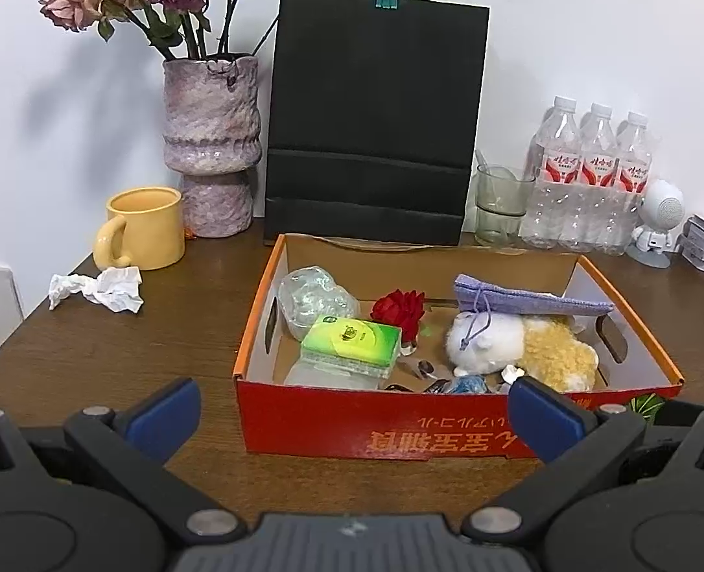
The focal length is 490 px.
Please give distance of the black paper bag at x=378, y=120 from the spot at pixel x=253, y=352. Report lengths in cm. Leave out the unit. 34.6
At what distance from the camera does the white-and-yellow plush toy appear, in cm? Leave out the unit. 39.8
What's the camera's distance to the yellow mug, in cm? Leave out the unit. 52.3
